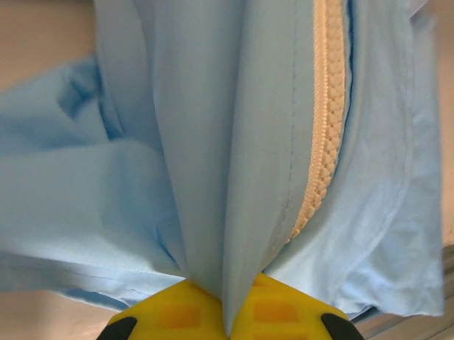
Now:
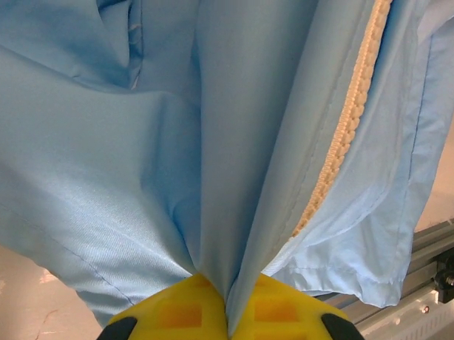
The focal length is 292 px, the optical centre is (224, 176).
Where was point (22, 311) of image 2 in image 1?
[52, 320]
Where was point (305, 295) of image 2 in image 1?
on the gripper
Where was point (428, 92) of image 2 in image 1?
[420, 102]
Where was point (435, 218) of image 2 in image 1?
out of view
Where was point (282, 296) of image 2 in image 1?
on the gripper
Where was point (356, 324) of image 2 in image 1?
out of view
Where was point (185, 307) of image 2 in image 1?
on the gripper
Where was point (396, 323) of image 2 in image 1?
out of view
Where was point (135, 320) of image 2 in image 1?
on the gripper
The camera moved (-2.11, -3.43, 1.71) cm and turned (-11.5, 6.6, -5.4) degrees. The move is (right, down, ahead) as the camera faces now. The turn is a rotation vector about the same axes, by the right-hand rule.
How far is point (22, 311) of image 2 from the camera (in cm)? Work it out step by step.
Match in image 1: (52, 320)
Lens distortion: small
Corrected for the turn = (52, 320) rotated by (11.5, -6.6, 5.4) degrees = (7, 243)
Parallax in y = 243 - 311 = -68 px
Pixels from centre = 243 - 176 = 67 px
Depth = (focal length · move down - pixels from centre · move ahead) / parallax = (292 · (-3.43) - 67 · 1.71) / (-68) = (-1001.56 - 114.57) / (-68) = -1116.13 / (-68) = 16.4 cm
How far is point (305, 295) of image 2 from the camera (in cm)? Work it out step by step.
Match in image 1: it moves with the camera, so can't triangulate
Depth by eye ≈ 7.2 cm
